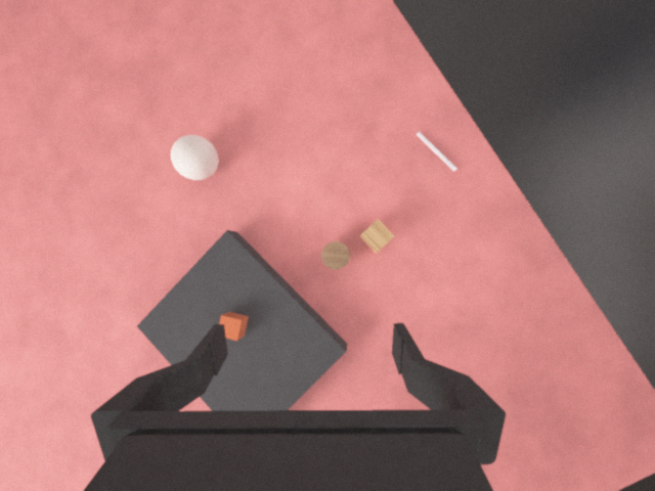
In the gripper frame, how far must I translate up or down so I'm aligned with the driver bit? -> Up 96 millimeters
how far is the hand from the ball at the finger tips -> 300 millimeters
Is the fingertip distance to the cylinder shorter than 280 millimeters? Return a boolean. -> True
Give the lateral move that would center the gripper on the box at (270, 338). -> Left 62 millimeters
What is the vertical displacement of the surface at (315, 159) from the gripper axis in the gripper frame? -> Up 87 millimeters
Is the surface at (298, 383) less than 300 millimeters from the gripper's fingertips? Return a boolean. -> True
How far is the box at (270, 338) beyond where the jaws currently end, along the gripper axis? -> 180 millimeters
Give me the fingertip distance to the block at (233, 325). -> 223 millimeters
